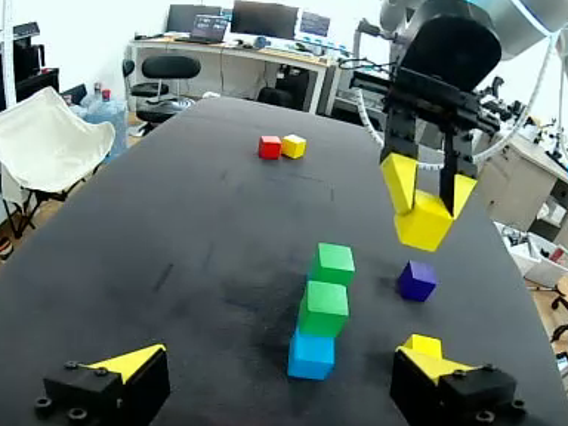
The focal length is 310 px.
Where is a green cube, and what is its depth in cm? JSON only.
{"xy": [321, 318], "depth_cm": 21.8}
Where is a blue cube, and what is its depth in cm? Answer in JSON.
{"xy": [312, 352], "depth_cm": 22.0}
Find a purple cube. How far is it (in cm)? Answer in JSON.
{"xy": [417, 278], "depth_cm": 30.5}
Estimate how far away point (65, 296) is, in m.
0.241
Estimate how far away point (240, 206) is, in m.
0.400
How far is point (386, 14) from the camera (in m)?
0.230
